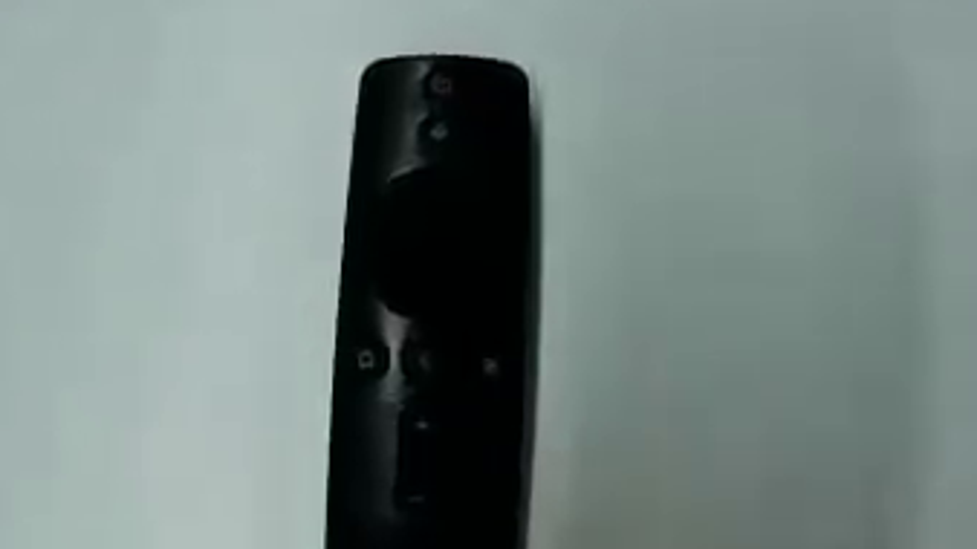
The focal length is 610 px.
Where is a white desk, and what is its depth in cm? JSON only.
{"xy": [44, 171], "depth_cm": 13.9}
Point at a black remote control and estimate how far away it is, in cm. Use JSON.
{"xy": [429, 403], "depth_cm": 10.7}
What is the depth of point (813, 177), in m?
0.131
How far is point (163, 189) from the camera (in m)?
0.137
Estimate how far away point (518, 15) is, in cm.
13.9
